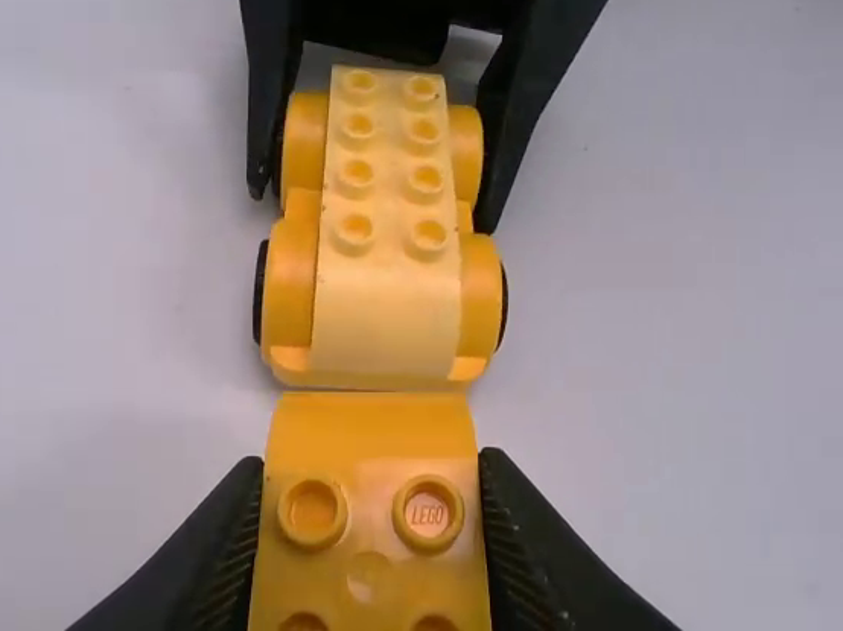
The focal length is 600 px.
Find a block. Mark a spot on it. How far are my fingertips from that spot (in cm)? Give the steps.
Where the fingertips would meet: at (372, 487), depth ≈ 9.5 cm
Block: at (372, 543), depth ≈ 7.9 cm
Ahead = object depth - fingertip depth = 7.9 - 9.5 = -1.6 cm
Right of the fingertips ≈ 0.0 cm
Down from the fingertips ≈ 0.2 cm
Total distance = √(ahead² + right² + down²) = √((-1.6)² + 0.0² + 0.2²) = 1.6 cm
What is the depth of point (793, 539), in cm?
14.4
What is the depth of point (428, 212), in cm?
13.7
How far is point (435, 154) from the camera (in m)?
0.148
